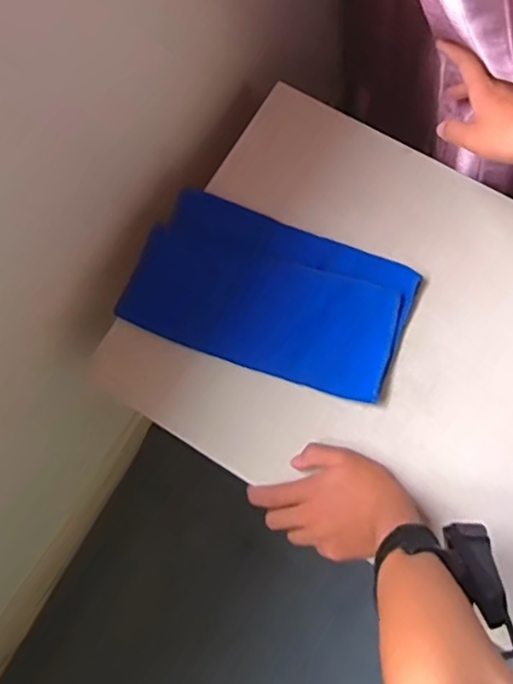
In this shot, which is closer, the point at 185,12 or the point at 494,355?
the point at 185,12

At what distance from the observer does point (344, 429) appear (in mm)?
598

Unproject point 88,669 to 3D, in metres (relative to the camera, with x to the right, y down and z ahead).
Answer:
(-0.289, 0.573, 1.228)

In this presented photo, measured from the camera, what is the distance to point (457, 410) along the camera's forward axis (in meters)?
0.591

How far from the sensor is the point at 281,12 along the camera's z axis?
533 mm

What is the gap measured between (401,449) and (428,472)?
0.034 metres

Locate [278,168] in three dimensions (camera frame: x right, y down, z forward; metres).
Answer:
(0.028, -0.203, 0.638)

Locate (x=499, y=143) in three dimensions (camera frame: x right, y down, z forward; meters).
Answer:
(0.204, -0.167, 0.439)

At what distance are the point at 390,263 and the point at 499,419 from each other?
0.195 metres

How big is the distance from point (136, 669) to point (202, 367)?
2.960ft

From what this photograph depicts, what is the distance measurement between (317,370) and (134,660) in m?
0.916

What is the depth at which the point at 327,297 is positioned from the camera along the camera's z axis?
0.608 m

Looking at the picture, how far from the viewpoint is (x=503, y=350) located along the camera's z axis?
23.04 inches

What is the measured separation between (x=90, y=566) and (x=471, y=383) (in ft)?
3.098

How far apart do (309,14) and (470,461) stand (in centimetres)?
47.9

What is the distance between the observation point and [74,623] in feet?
3.995

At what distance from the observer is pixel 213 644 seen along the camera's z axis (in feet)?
4.288

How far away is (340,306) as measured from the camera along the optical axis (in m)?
0.606

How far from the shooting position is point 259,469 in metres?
0.609
